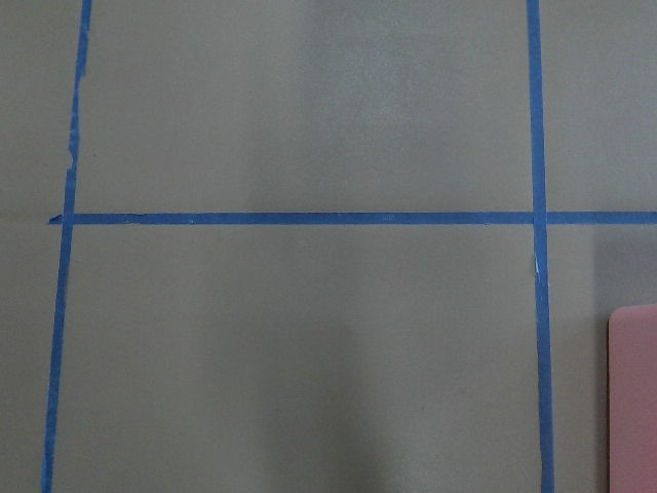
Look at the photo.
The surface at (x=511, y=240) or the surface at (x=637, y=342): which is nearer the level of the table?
the surface at (x=511, y=240)
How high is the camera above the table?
approx. 390 mm
